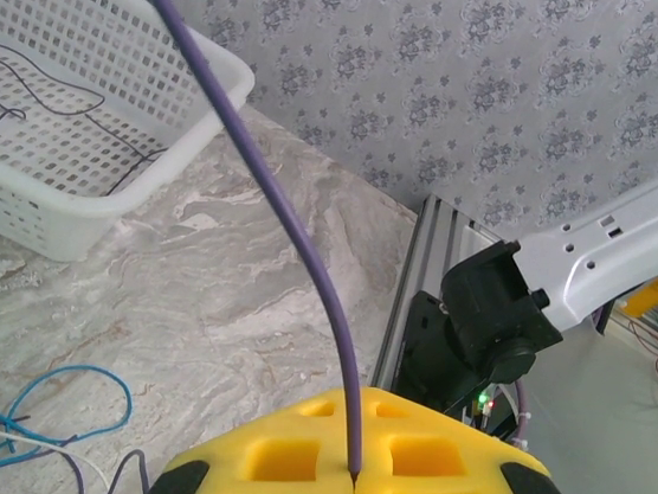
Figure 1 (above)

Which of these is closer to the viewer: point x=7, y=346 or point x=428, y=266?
point x=7, y=346
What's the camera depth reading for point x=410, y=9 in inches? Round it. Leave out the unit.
22
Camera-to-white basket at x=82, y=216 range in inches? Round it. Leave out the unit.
10
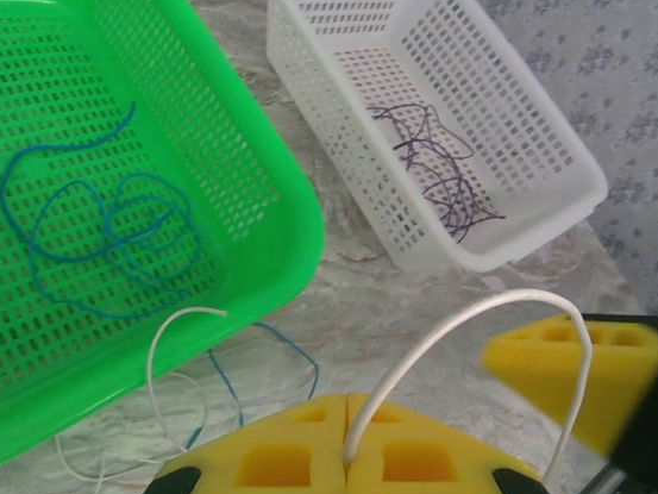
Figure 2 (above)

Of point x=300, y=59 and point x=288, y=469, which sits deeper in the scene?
point x=300, y=59
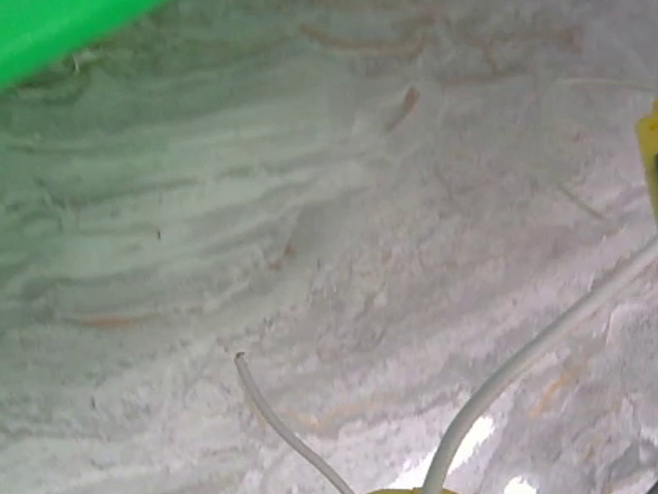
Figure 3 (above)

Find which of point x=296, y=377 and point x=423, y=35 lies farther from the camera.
point x=423, y=35
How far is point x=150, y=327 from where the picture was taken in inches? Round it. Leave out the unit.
8
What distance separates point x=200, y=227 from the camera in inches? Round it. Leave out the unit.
9
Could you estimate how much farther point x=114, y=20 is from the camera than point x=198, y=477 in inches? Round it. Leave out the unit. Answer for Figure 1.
15
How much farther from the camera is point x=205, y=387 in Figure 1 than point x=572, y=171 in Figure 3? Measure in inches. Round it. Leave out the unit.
2
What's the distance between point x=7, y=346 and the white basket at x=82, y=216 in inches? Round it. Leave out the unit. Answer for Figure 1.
4
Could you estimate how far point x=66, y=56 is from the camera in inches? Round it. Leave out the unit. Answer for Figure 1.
18
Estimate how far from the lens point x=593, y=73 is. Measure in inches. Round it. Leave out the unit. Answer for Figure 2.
25
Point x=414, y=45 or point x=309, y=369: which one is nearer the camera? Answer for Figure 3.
point x=309, y=369
